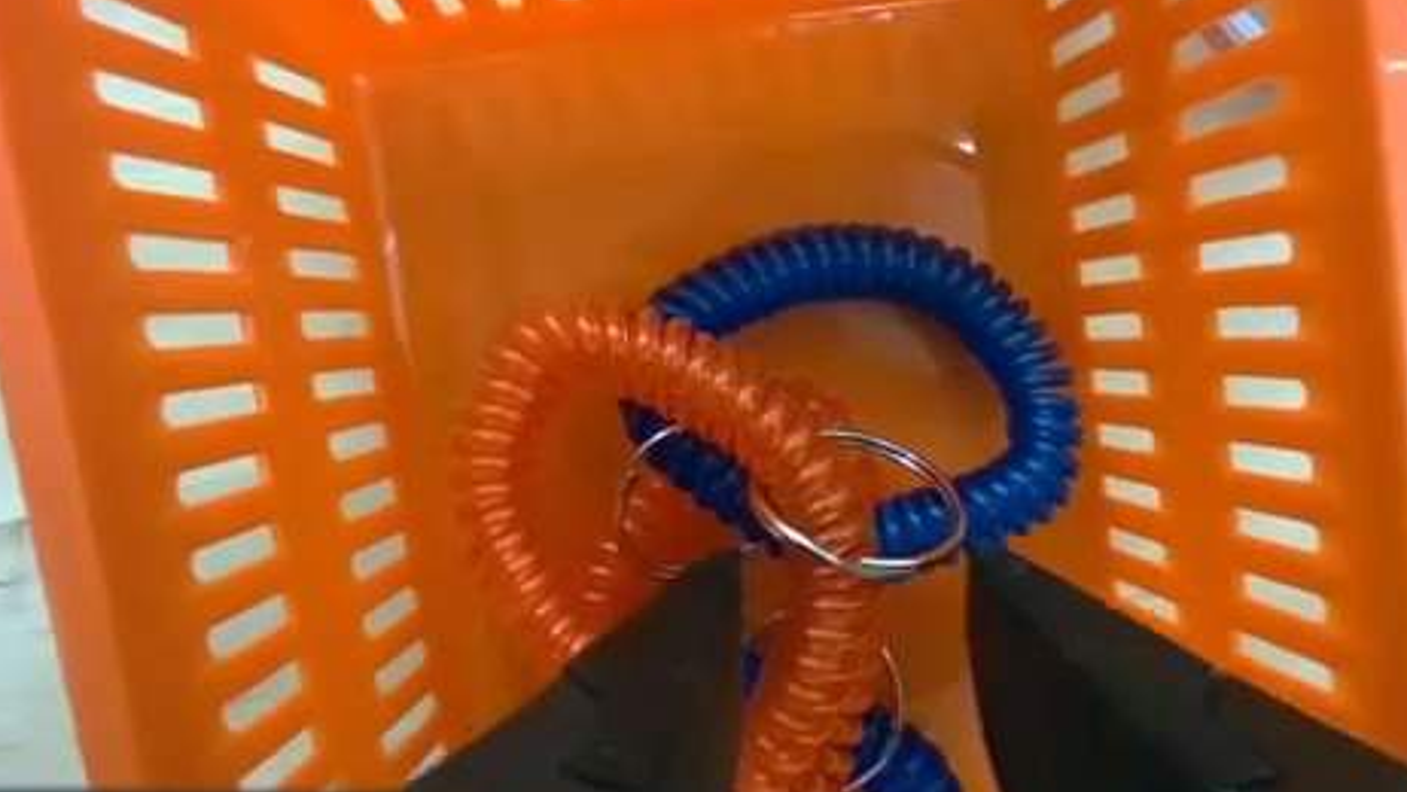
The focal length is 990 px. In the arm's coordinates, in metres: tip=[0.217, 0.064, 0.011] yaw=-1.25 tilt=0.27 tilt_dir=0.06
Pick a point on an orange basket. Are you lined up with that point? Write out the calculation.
Orange basket: at (376, 95)
Going straight down, the gripper lands at: (858, 575)
Offset right in the picture ≈ -0.059 m
Offset up in the picture ≈ 0.057 m
Picture right, in the arm's axes = (cos(yaw), sin(yaw)) = (cos(-1.25), sin(-1.25)) = (0.315, -0.949)
Picture up, in the arm's axes = (-sin(yaw), cos(yaw)) = (0.949, 0.315)
Move = offset right · picture right + offset up · picture up = -0.059 · (0.315, -0.949) + 0.057 · (0.949, 0.315) = (0.036, 0.074) m
Target = tip + move = (0.217, 0.064) + (0.036, 0.074) = (0.253, 0.138) m
Length of the move = √(0.036² + 0.074²) = 0.082 m
Lined up (within 0.02 m)? 0.082 ≥ 0.02, so no
